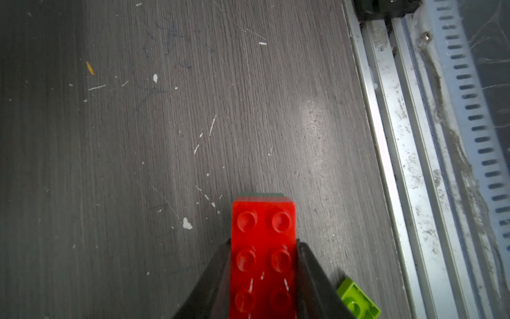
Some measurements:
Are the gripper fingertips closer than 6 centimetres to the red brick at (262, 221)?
Yes.
